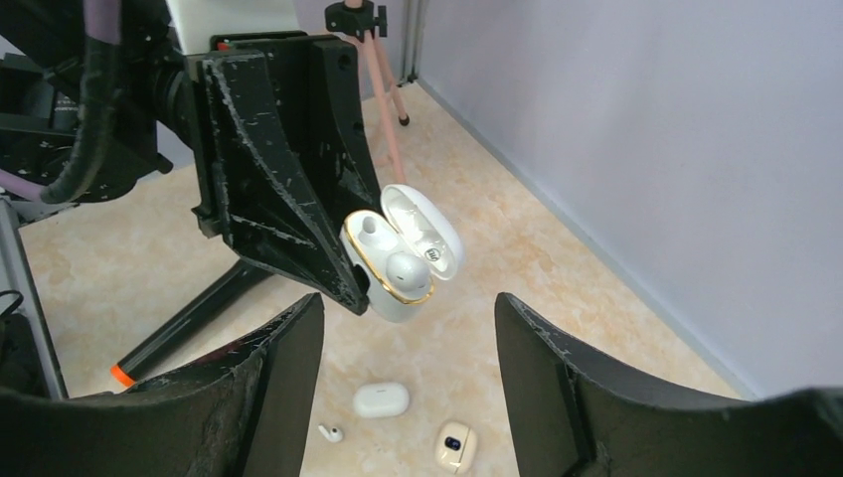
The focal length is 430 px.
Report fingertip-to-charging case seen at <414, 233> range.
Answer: 0.055 m
